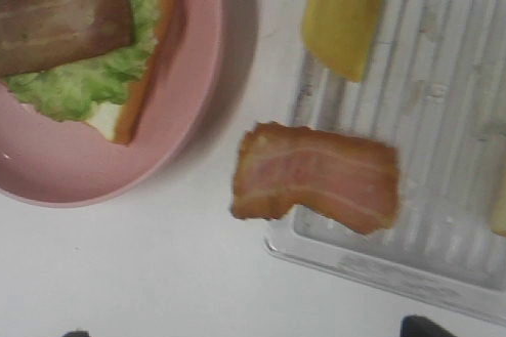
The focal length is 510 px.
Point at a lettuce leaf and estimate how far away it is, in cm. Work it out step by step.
Pixel: (67, 91)
Opposite edges: (35, 108), (155, 34)
Span in the image = √((155 − 35)² + (108 − 34)²) = 141 px
True span ≈ 8.6 cm
Depth = focal length × true span ÷ span in the image = 510 × 8.6 ÷ 141 = 31.1 cm
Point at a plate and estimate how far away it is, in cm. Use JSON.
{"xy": [37, 159], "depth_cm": 32.9}
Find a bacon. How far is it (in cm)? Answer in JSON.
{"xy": [342, 176], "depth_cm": 27.3}
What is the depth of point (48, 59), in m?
0.298
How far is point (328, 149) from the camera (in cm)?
27.5
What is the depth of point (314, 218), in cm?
29.4
